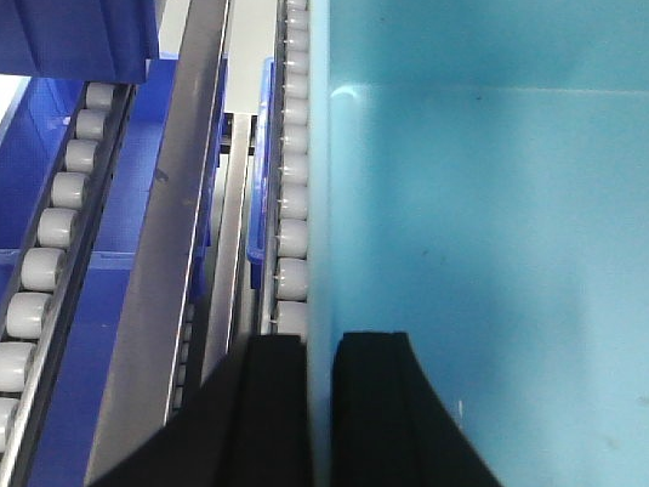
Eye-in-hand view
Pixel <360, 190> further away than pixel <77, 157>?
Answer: nope
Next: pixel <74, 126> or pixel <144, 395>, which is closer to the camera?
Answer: pixel <144, 395>
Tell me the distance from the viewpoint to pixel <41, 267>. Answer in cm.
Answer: around 41.2 centimeters
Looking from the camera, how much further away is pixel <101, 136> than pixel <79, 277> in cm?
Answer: around 8.2 centimeters
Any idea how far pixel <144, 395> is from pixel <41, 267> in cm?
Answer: around 14.6 centimeters
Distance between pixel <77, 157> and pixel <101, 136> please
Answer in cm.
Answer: around 3.3 centimeters
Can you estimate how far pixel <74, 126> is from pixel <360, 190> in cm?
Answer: around 38.7 centimeters
